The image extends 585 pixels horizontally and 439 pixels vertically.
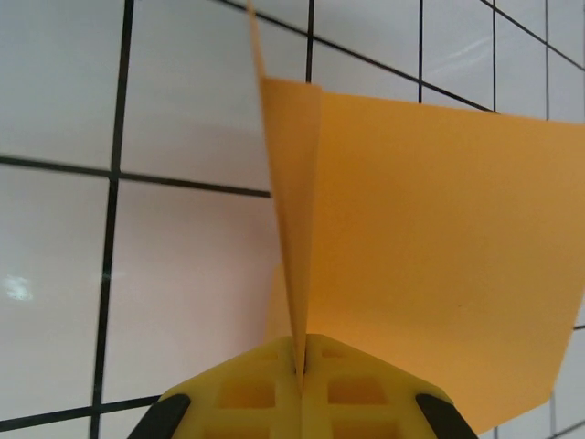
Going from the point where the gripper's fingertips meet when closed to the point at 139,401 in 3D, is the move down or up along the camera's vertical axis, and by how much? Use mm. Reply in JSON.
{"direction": "down", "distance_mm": 45}

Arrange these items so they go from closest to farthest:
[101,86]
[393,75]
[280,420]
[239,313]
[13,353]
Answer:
[280,420] → [13,353] → [101,86] → [239,313] → [393,75]

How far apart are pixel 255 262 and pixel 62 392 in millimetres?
100

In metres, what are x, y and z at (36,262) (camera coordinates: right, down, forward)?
(-0.102, 0.015, 0.142)

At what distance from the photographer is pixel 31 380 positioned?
0.459 ft

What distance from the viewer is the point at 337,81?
0.749 feet

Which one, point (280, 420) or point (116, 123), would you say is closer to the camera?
point (280, 420)

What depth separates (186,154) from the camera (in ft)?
0.578

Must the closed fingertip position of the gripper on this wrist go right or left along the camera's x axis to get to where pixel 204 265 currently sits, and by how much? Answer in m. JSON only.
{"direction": "left", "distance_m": 0.045}

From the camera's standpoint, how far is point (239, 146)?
191mm

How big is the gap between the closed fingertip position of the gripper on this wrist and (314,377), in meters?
0.025

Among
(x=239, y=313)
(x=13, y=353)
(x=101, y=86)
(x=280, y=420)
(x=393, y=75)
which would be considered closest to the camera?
(x=280, y=420)

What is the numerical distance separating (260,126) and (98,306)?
119 mm

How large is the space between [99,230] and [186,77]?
85mm

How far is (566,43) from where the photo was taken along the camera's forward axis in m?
0.407

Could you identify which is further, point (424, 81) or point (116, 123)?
point (424, 81)

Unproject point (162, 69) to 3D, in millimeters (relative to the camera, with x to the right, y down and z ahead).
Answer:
(-62, -74, 172)

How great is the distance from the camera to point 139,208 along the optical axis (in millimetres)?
163

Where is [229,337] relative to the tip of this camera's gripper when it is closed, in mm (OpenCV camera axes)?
(-34, 23, 90)

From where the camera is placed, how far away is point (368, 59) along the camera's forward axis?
0.800 ft

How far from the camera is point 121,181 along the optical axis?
16.0 centimetres

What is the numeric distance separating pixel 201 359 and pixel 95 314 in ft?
0.175

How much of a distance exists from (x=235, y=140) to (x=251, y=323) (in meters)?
0.096

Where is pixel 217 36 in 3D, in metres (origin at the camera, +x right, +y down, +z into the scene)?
(-0.039, -0.098, 0.187)

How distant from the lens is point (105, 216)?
156mm

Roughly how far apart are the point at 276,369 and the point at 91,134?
0.135 metres

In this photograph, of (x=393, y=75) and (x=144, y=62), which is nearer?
(x=144, y=62)
